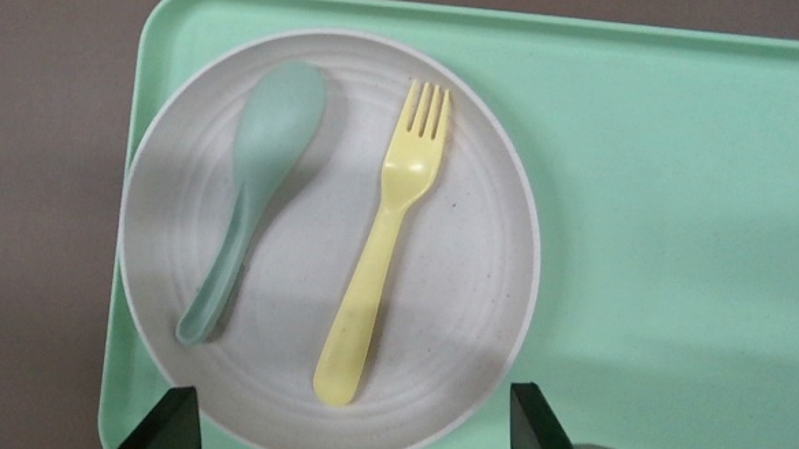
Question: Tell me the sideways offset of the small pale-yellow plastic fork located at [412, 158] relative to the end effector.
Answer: right 2.1 centimeters

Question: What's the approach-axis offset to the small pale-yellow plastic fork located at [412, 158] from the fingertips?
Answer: 8.4 centimeters

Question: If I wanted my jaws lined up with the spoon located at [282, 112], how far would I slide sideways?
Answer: left 3.6 centimeters

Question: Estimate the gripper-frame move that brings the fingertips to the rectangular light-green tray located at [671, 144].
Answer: right 13.5 centimeters, up 7.6 centimeters, forward 7.5 centimeters

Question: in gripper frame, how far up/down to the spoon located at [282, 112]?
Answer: up 9.0 centimeters

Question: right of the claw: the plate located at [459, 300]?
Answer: yes

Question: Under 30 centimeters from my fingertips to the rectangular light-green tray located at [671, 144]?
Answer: yes

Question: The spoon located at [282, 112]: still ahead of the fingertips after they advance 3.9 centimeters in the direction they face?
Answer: yes

